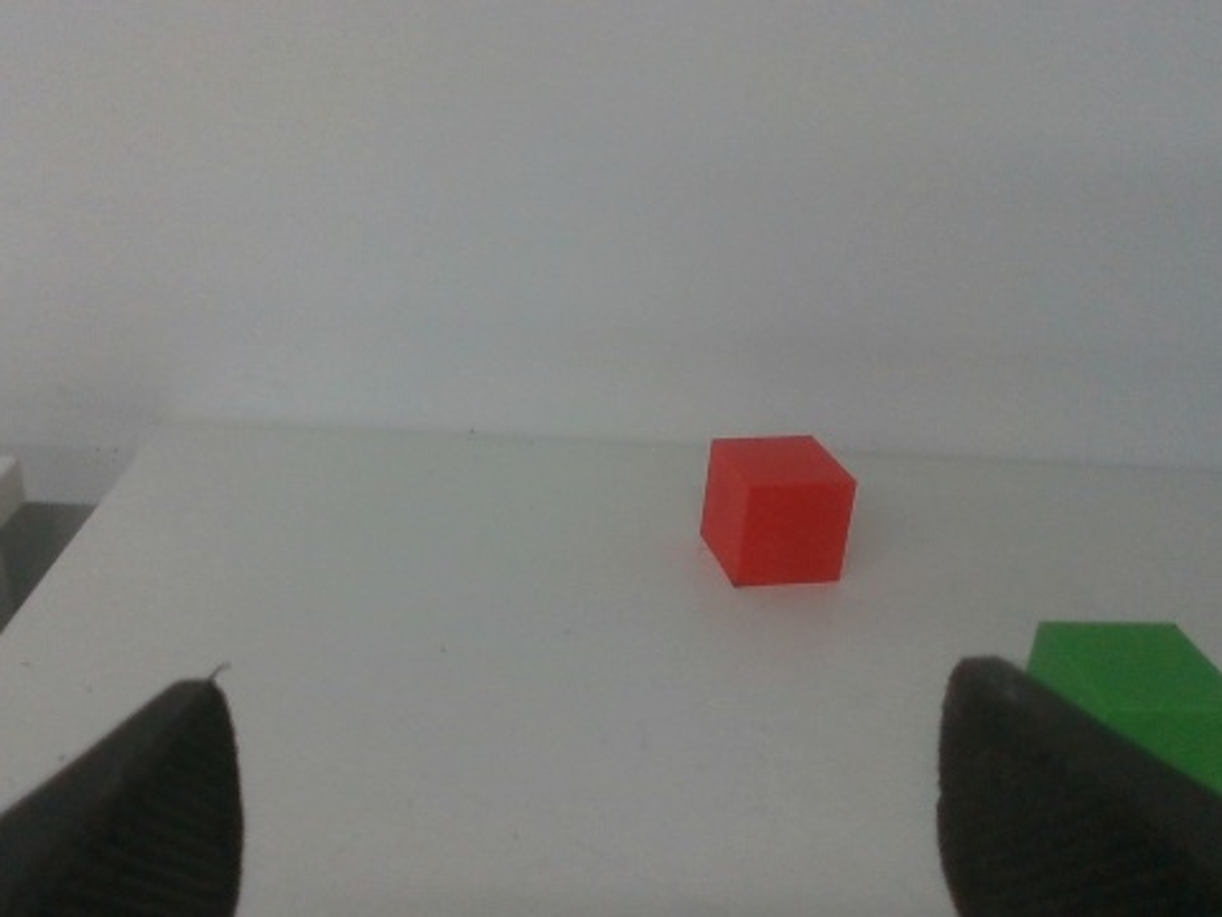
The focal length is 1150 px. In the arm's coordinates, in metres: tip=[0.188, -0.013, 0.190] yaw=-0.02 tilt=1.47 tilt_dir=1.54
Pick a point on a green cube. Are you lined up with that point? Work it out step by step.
Green cube: at (1129, 671)
Going straight down, the gripper lands: below the picture
Gap right in the picture ≈ 0.207 m
Gap up in the picture ≈ 0.229 m
Picture right, in the arm's axes = (cos(yaw), sin(yaw)) = (cos(-0.02), sin(-0.02)) = (1.000, -0.020)
Picture up, in the arm's axes = (-sin(yaw), cos(yaw)) = (0.020, 1.000)
Move = gap right · picture right + gap up · picture up = 0.207 · (1.000, -0.020) + 0.229 · (0.020, 1.000) = (0.212, 0.225) m
New position = tip + move = (0.188, -0.013) + (0.212, 0.225) = (0.400, 0.212) m
Distance to move = √(0.212² + 0.225²) = 0.309 m
Lined up (within 0.02 m)? 0.309 ≥ 0.02, so no
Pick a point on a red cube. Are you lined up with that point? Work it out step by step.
Red cube: at (780, 500)
Going straight down, the gripper lands: below the picture
Gap right in the picture ≈ 0.112 m
Gap up in the picture ≈ 0.356 m
Picture right, in the arm's axes = (cos(yaw), sin(yaw)) = (cos(-0.02), sin(-0.02)) = (1.000, -0.020)
Picture up, in the arm's axes = (-sin(yaw), cos(yaw)) = (0.020, 1.000)
Move = gap right · picture right + gap up · picture up = 0.112 · (1.000, -0.020) + 0.356 · (0.020, 1.000) = (0.119, 0.354) m
New position = tip + move = (0.188, -0.013) + (0.119, 0.354) = (0.307, 0.341) m
Distance to move = √(0.119² + 0.354²) = 0.373 m
Lined up (within 0.02 m)? 0.373 ≥ 0.02, so no
